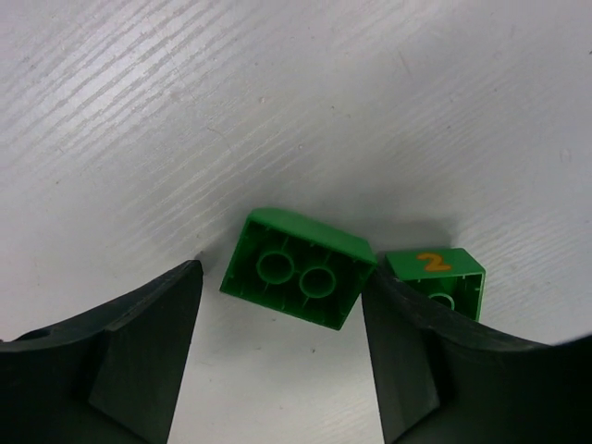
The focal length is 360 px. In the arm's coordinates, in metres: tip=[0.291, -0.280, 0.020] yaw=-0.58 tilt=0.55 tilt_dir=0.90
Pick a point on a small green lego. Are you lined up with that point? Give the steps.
Small green lego: pixel (297, 265)
Going straight down, the gripper lands at: (279, 268)
Offset right in the picture ≈ 0.006 m
Offset up in the picture ≈ 0.010 m
Picture right, in the arm's axes = (cos(yaw), sin(yaw)) = (cos(-0.58), sin(-0.58)) = (0.836, -0.548)
Picture up, in the arm's axes = (-sin(yaw), cos(yaw)) = (0.548, 0.836)
Move = offset right × picture right + offset up × picture up = 0.006 × (0.836, -0.548) + 0.010 × (0.548, 0.836) = (0.010, 0.005) m
Goal = tip + move = (0.291, -0.280) + (0.010, 0.005) = (0.301, -0.275) m
Length of the move = √(0.010² + 0.005²) = 0.011 m
Lined up (within 0.02 m)? 0.011 < 0.02, so yes
